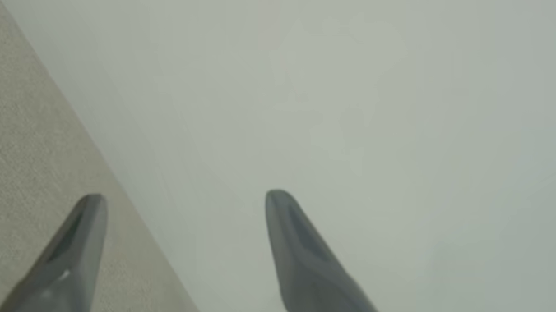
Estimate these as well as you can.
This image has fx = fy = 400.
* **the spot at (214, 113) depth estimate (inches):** 25.7
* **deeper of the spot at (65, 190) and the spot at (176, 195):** spot at (176, 195)
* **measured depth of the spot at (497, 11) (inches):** 27.0
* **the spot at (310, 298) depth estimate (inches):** 3.1
